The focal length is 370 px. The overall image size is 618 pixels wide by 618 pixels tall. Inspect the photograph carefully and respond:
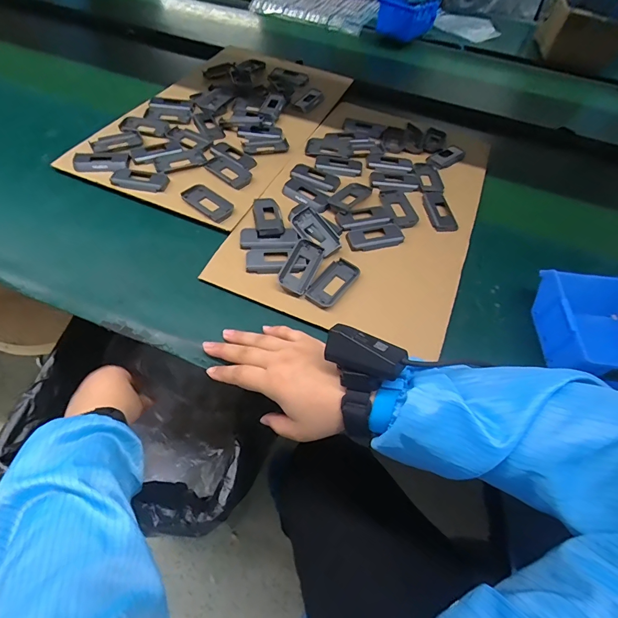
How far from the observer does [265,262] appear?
465 millimetres

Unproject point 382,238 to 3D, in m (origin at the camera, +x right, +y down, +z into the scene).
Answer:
(0.099, -0.096, 0.503)

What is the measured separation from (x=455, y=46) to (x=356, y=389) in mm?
1021

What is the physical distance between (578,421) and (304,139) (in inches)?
21.59

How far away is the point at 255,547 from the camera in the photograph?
0.91 metres

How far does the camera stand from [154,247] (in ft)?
1.60

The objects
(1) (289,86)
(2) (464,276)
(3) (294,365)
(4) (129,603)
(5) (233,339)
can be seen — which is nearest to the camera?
(4) (129,603)

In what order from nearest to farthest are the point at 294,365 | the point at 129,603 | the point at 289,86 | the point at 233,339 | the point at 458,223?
the point at 129,603
the point at 294,365
the point at 233,339
the point at 458,223
the point at 289,86

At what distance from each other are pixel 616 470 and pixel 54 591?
38.3 centimetres

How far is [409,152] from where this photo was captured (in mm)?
636

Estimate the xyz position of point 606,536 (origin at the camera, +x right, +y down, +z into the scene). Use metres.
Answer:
(0.199, 0.152, 0.249)

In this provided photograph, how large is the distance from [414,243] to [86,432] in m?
0.44

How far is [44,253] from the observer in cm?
47.0

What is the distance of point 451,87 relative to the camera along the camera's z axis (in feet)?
2.73

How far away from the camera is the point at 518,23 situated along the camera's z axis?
3.765ft

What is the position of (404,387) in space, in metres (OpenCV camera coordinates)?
(0.084, 0.069, 0.328)

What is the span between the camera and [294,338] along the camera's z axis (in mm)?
400

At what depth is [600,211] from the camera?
1.919ft

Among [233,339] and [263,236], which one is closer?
[233,339]

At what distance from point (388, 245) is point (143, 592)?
1.429 feet

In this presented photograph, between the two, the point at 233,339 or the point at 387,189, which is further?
the point at 387,189

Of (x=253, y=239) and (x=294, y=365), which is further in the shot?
(x=253, y=239)

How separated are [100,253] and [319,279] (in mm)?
284
